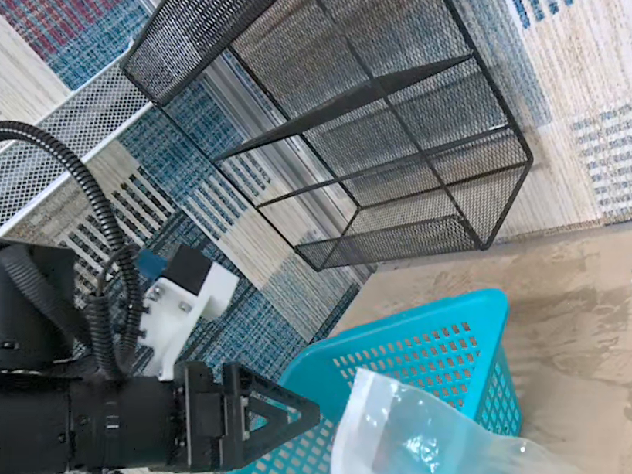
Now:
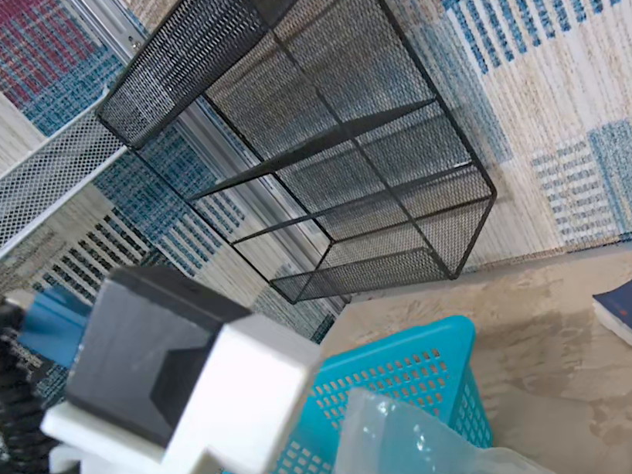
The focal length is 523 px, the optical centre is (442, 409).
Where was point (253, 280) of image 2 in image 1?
[278, 245]
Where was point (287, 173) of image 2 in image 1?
[315, 134]
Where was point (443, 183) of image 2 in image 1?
[477, 147]
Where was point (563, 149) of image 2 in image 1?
[607, 113]
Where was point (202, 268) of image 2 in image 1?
[227, 232]
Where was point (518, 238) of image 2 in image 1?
[553, 208]
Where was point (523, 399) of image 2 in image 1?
[553, 378]
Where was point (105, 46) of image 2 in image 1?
out of view
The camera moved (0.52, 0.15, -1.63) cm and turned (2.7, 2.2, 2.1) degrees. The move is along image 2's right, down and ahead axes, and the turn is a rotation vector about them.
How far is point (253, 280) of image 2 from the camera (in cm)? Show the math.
Same point in image 1: (278, 245)
Lens distortion: small, but non-square pixels can throw off triangulation
Depth ≈ 82.5 cm
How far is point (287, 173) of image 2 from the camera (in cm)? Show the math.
Same point in image 1: (315, 134)
Lens distortion: small, but non-square pixels can throw off triangulation
Depth ≈ 73.1 cm
